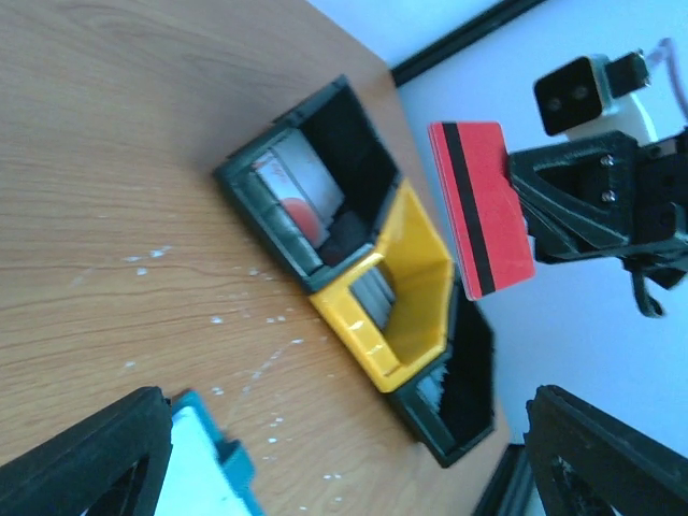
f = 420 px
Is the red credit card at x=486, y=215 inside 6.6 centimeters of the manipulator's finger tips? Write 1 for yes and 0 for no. 0
